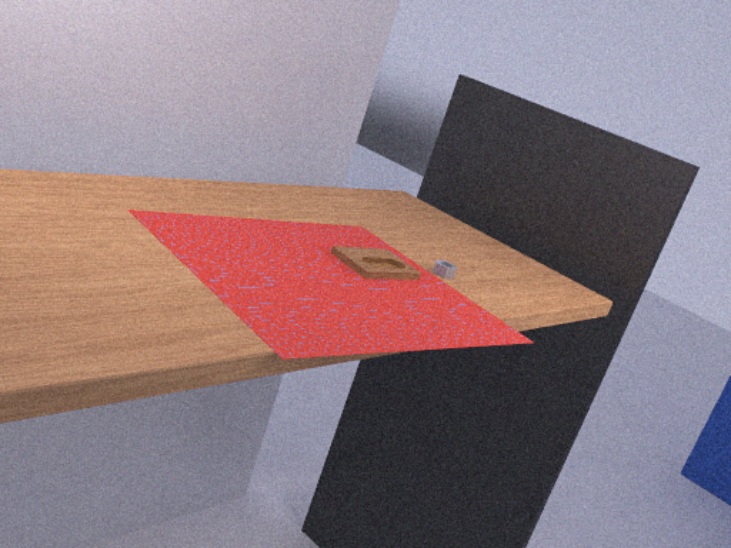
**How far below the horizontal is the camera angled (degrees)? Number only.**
18

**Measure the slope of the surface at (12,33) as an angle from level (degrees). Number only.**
90

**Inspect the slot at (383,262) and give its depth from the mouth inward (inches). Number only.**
0.3

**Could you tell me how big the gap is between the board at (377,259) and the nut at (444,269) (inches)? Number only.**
2.1

